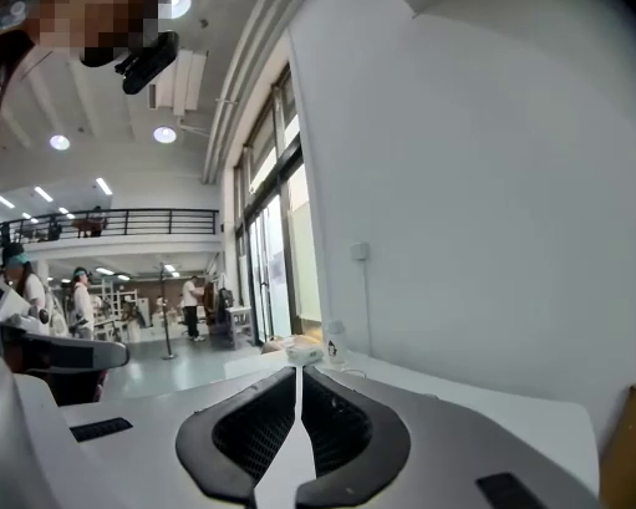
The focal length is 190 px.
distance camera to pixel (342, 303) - 104.8 cm.
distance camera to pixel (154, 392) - 134.0 cm.
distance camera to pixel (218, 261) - 412.6 cm.
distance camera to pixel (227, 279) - 368.3 cm.
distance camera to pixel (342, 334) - 74.5 cm.
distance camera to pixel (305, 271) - 198.7 cm.
